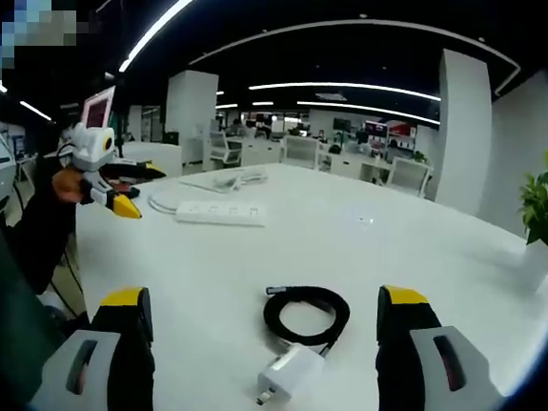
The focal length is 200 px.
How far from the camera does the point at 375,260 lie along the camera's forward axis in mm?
363

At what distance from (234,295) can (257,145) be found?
313.1 cm

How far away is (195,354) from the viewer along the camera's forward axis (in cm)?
15.0

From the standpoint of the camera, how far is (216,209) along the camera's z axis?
46.2cm

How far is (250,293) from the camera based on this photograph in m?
0.250

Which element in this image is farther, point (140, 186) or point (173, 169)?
point (173, 169)

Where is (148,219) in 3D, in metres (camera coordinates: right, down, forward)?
(-0.300, 0.035, 0.414)

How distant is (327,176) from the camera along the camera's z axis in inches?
41.34

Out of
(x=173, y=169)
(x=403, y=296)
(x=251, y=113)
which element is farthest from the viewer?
(x=251, y=113)

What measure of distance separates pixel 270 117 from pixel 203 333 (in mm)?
5609

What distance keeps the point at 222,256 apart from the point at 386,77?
4.678 meters

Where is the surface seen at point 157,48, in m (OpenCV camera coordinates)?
(-2.385, -3.312, 2.712)

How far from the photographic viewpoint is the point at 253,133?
431.6 centimetres

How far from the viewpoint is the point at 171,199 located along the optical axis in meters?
0.555

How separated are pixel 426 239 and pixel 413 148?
17.899 feet

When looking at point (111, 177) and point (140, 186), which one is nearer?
point (111, 177)

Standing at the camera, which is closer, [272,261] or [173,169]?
[272,261]

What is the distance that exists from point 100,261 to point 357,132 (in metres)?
5.447

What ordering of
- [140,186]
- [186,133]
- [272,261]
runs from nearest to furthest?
[272,261], [140,186], [186,133]

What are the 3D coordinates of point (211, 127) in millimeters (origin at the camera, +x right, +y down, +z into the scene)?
(-1434, -1803, 4239)

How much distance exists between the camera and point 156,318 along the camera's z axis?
0.586 ft

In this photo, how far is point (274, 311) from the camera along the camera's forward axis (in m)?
0.210

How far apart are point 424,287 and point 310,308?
0.778 feet
